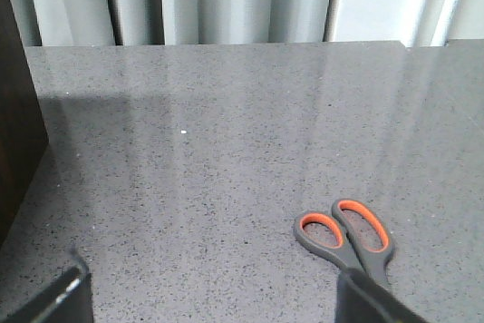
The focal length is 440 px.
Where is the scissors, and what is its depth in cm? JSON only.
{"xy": [350, 253], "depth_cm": 36.3}
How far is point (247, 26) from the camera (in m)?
0.697
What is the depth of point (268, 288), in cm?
34.8
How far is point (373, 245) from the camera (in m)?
0.382
